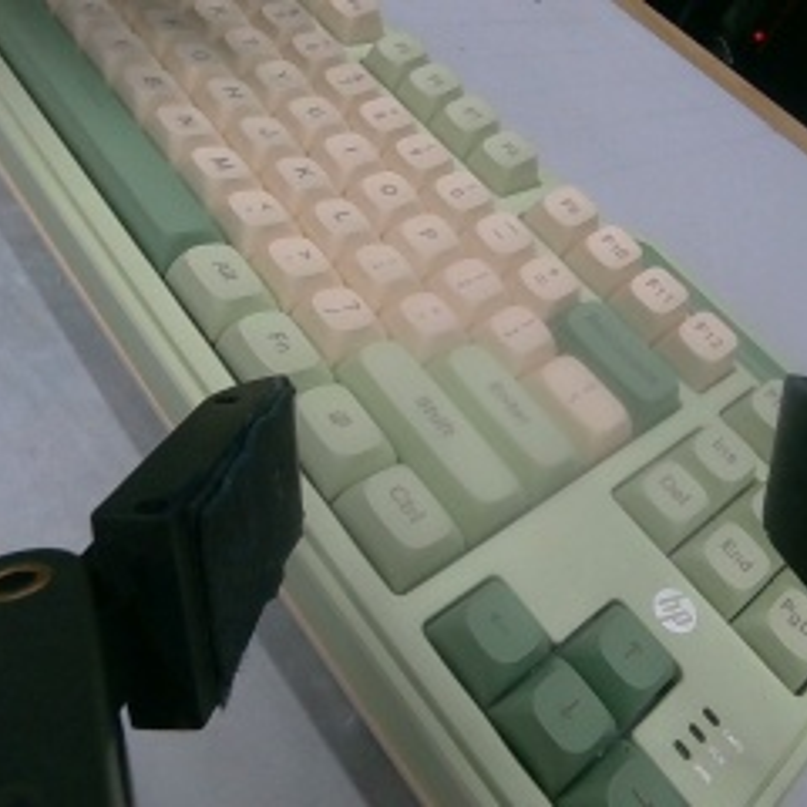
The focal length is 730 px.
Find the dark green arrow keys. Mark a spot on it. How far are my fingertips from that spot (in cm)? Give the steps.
Where the fingertips would meet: at (533, 445), depth: about 11.2 cm
Dark green arrow keys: at (556, 660), depth: about 13.7 cm
Ahead = object depth - fingertip depth = 13.7 - 11.2 = 2.5 cm
Right of the fingertips: about 0.6 cm
Down from the fingertips: about 4.2 cm
Total distance = sqrt(ahead^2 + right^2 + down^2) = sqrt(2.5^2 + 0.6^2 + 4.2^2) = 4.9 cm
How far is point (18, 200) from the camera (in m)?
0.19
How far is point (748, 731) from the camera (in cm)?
14.4
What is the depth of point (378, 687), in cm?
13.5
